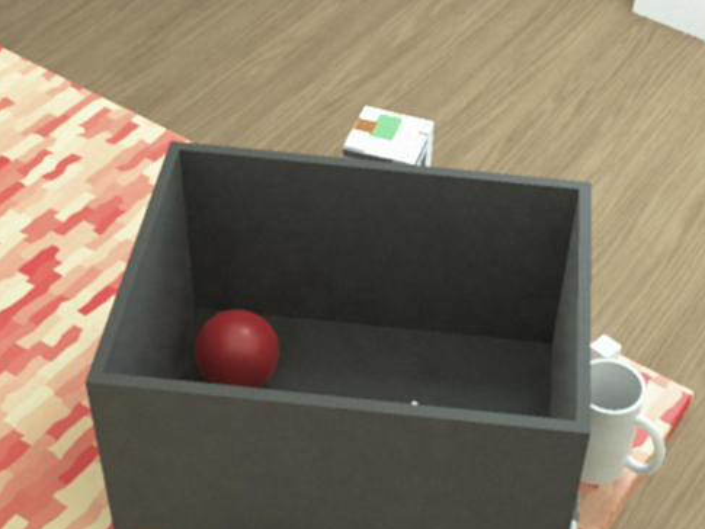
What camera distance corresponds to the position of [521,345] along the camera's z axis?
1.408 meters

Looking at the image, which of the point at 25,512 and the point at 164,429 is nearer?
the point at 164,429

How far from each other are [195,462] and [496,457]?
25.3 centimetres

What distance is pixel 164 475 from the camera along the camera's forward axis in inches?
45.73

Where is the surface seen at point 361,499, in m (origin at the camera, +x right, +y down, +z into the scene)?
(0.007, 0.199, 1.151)

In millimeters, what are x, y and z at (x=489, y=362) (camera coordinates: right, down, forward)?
(141, 101, 1391)

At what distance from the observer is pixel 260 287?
1.405m

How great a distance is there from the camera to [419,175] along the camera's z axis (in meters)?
1.271

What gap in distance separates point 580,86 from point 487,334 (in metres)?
1.517

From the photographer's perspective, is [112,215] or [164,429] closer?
[164,429]

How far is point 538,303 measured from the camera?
1370 mm

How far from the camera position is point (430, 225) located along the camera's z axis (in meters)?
1.314

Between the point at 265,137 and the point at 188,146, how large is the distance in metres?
1.402

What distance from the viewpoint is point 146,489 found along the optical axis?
1.179 meters

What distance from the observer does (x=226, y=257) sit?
1382 millimetres

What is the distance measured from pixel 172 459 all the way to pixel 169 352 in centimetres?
20.8
